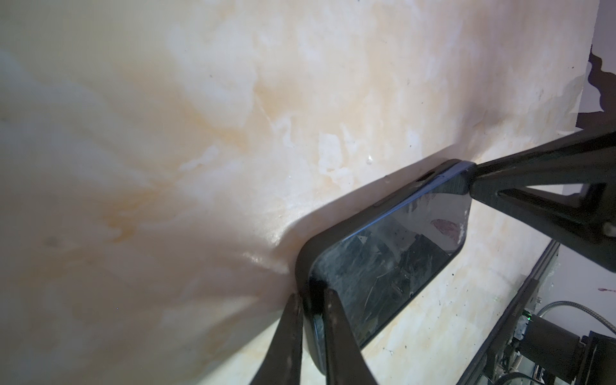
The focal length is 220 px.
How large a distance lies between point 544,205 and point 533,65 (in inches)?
7.07

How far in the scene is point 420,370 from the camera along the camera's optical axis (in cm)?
19.2

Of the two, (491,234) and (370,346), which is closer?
(370,346)

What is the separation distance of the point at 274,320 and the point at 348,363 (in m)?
0.048

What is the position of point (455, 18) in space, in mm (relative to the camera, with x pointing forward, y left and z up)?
(135, -90, 97)

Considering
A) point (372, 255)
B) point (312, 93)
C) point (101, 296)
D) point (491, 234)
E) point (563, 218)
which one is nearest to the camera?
point (101, 296)

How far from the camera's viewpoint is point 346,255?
9.9 centimetres

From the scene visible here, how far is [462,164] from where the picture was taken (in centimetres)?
14.9

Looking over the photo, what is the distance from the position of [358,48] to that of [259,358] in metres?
0.136

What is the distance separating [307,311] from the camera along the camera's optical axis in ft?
0.311

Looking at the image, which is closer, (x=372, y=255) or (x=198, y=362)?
(x=198, y=362)

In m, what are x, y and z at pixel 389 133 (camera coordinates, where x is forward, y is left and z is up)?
(0.118, -0.043, 0.025)

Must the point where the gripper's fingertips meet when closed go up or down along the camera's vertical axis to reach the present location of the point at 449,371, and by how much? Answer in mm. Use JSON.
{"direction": "down", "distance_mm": 142}

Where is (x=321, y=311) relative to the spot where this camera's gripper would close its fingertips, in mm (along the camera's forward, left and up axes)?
(1, -5, -2)

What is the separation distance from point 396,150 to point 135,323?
0.132 meters

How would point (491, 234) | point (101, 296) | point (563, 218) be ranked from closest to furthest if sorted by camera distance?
point (101, 296) < point (563, 218) < point (491, 234)

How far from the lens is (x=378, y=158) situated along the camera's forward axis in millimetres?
116

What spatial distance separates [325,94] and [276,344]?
0.283 ft

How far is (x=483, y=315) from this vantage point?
27.1 centimetres

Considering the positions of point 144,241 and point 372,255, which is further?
point 372,255

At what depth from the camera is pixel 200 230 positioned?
73 mm

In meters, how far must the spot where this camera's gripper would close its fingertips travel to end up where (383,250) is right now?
0.048

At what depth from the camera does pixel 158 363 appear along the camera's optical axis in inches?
2.87

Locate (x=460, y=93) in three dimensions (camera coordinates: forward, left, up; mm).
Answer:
(153, -105, 60)

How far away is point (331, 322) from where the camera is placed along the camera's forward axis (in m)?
0.073

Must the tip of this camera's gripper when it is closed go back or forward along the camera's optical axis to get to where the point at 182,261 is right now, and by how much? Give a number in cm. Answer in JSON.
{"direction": "back", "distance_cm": 2.2}

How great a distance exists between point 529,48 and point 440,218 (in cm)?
21.0
